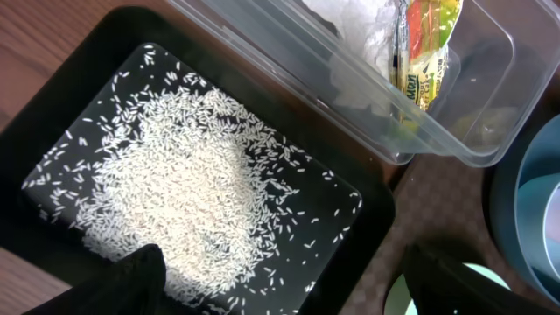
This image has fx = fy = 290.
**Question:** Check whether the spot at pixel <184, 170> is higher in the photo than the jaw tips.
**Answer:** Yes

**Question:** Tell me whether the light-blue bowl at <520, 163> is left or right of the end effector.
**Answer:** Right

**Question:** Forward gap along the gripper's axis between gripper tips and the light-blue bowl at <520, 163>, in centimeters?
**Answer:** ~16.2 centimeters

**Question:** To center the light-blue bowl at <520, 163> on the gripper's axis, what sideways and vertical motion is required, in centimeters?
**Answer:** 22.2 centimeters right, 4.7 centimeters down

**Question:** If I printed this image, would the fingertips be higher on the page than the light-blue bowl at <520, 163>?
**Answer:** No

